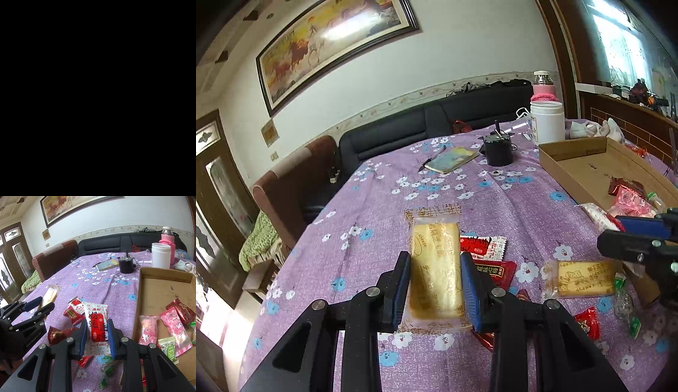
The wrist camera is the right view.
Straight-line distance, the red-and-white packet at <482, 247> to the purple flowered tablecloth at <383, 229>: 159 mm.
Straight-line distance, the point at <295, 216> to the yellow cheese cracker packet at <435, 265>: 1340 mm.
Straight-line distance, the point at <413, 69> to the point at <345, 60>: 662 mm.
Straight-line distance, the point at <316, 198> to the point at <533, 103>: 1404 mm.
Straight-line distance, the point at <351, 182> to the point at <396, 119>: 1038 mm.
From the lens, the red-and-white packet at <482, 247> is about 196 mm away.
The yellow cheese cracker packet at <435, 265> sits 115 mm from the camera.
